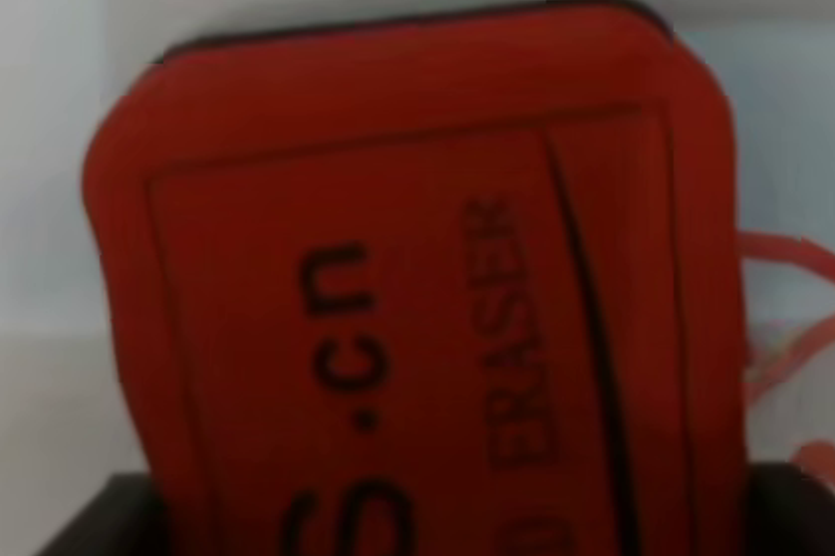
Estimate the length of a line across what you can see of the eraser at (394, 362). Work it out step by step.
True size: about 5.6 cm
Edge pixels: (120, 375), (745, 346)
Apparent size = sqrt((745 - 120)^2 + (375 - 346)^2) = 626 px
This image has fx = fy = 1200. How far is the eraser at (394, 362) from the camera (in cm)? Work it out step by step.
Distance from the camera = focal length * true size / apparent size = 1200 * 5.6 / 626 = 10.7 cm
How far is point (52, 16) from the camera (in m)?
0.126
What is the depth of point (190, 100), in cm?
10.3
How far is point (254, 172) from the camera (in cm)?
10.2
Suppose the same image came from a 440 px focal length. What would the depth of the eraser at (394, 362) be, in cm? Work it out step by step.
Distance from the camera = focal length * true size / apparent size = 440 * 5.6 / 626 = 3.9 cm
